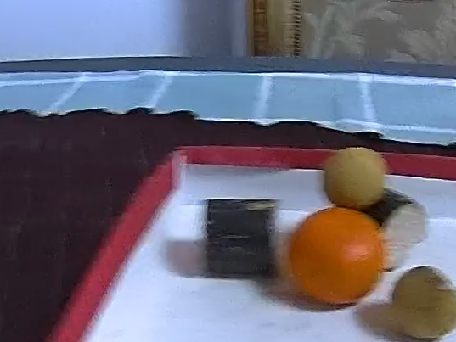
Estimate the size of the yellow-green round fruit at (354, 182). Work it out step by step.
Actual size ≈ 2.7 cm
Opposite edges: (354, 147), (354, 208)
Size in the image = 208 − 147 = 61 px
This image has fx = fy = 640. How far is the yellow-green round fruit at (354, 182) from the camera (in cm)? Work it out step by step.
Distance from the camera = focal length × actual size ÷ size in the image = 640 × 2.7 ÷ 61 = 28.3 cm
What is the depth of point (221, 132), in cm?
44.9
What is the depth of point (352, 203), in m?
0.274
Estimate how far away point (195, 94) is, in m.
0.550
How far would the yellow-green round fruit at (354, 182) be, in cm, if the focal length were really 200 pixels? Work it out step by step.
Distance from the camera = focal length × actual size ÷ size in the image = 200 × 2.7 ÷ 61 = 8.9 cm
